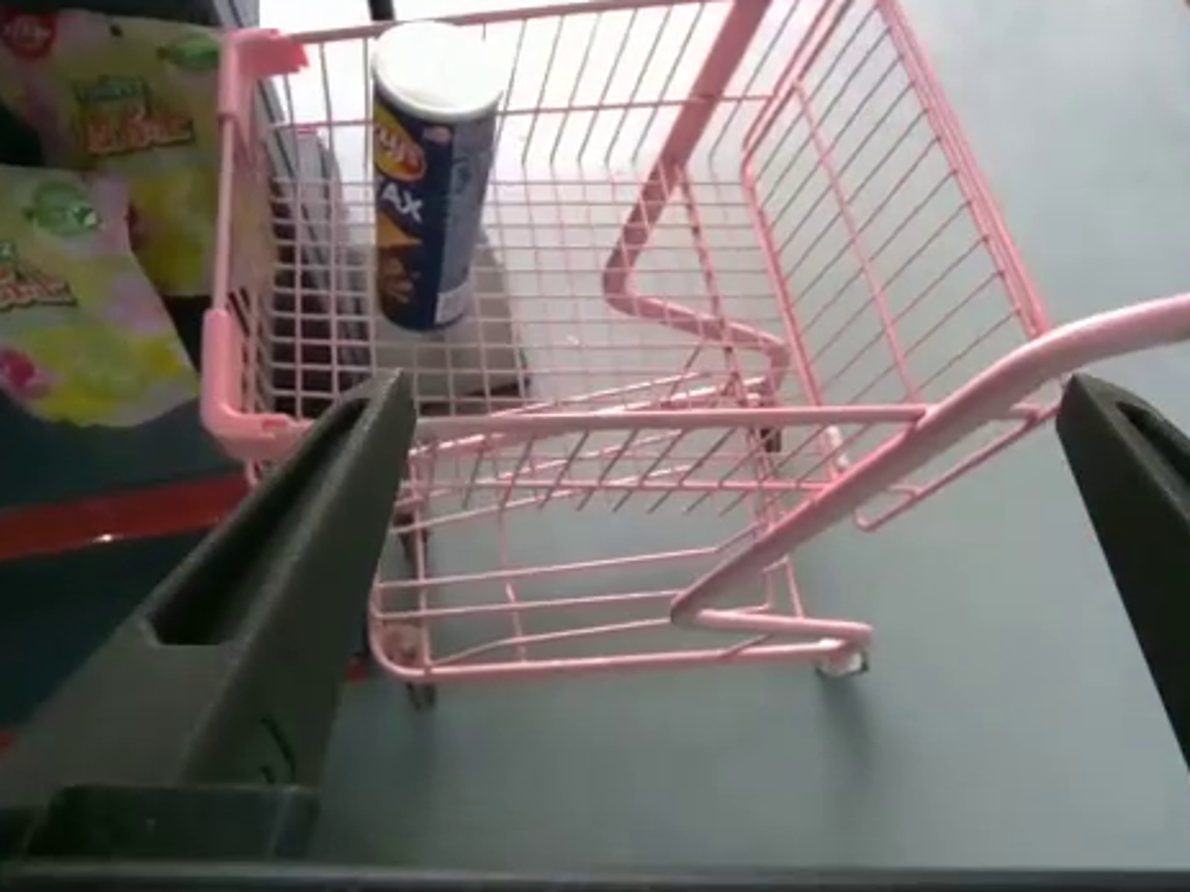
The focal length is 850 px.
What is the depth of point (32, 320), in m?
0.55
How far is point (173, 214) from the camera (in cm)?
63.6
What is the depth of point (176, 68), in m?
0.58
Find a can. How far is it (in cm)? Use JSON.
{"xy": [440, 80], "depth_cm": 44.6}
